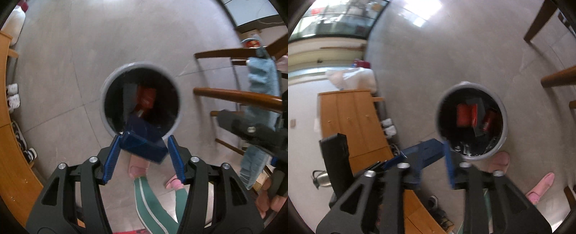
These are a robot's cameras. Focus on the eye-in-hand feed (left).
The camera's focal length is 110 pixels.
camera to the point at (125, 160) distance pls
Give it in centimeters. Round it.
57 cm.
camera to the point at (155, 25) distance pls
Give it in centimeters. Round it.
48 cm.
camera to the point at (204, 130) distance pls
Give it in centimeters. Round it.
66 cm.
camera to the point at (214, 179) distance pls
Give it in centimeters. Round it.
7 cm.
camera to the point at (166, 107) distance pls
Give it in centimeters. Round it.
32 cm.
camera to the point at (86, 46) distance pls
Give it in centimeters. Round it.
43 cm.
